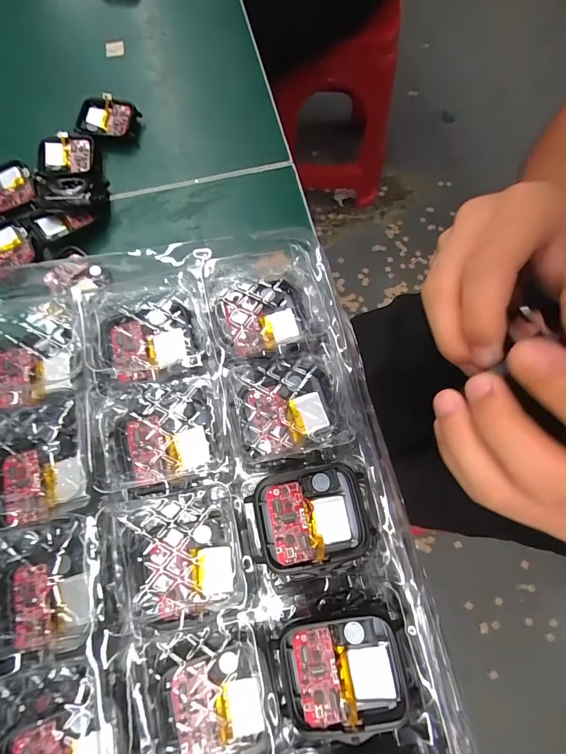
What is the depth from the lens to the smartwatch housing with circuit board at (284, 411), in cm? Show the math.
Edges: (270, 360), (270, 459)
Real size across the view: about 4.5 cm
Apparent size = 459 - 360 = 99 px
Focal length: about 370 px
Depth = focal length * real size / apparent size = 370 * 4.5 / 99 = 16.8 cm
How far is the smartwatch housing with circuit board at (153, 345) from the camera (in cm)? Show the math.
Edges: (103, 352), (192, 326)
Real size across the view: about 4.3 cm
Apparent size = sqrt((192 - 103)^2 + (352 - 326)^2) = 93 px
Depth = focal length * real size / apparent size = 370 * 4.3 / 93 = 17.1 cm
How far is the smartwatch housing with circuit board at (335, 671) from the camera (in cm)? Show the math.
Edges: (280, 678), (404, 678)
Real size across the view: about 4.5 cm
Apparent size = 404 - 280 = 124 px
Depth = focal length * real size / apparent size = 370 * 4.5 / 124 = 13.4 cm
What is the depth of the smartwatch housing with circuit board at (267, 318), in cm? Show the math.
Edges: (226, 327), (301, 304)
Real size across the view: about 3.8 cm
Apparent size = sqrt((301 - 226)^2 + (327 - 304)^2) = 78 px
Depth = focal length * real size / apparent size = 370 * 3.8 / 78 = 18.0 cm
